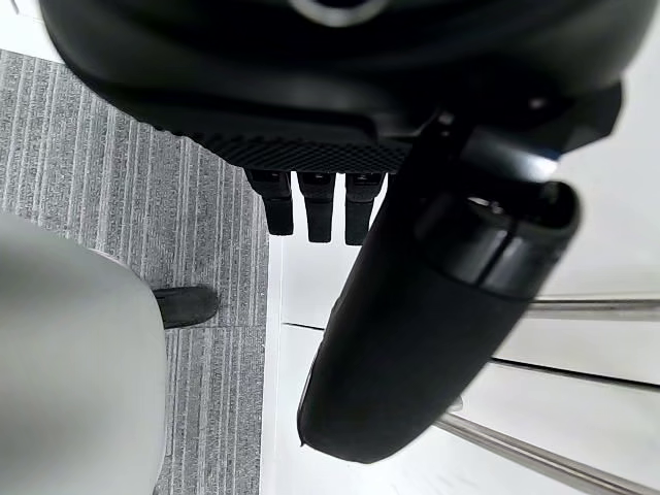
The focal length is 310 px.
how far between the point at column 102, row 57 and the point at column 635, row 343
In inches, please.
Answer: 6.7 in
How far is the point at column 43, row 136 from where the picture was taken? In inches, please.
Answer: 18.3 in
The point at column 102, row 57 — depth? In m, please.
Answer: 0.041 m
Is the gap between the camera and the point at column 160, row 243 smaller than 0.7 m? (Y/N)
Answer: Y
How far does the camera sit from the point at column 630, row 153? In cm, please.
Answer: 11.9 cm
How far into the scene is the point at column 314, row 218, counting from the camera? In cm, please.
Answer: 16.4 cm
